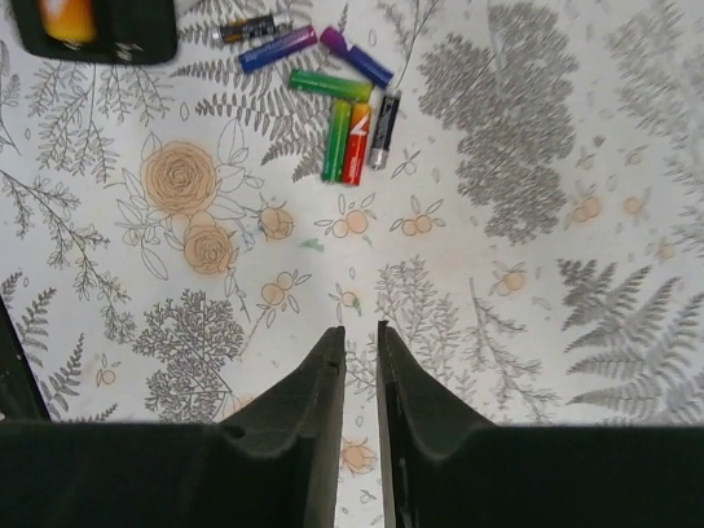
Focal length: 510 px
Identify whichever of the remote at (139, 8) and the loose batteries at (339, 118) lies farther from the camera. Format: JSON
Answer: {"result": "loose batteries"}
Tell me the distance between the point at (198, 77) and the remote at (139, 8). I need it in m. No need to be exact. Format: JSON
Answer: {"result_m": 0.16}
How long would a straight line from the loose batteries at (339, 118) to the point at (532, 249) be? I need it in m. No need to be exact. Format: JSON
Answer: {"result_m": 0.13}
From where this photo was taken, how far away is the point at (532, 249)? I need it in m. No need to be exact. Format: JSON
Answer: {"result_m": 0.28}
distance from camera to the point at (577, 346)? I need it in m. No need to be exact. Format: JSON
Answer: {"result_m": 0.29}
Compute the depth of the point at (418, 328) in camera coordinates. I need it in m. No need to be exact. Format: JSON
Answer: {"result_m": 0.28}
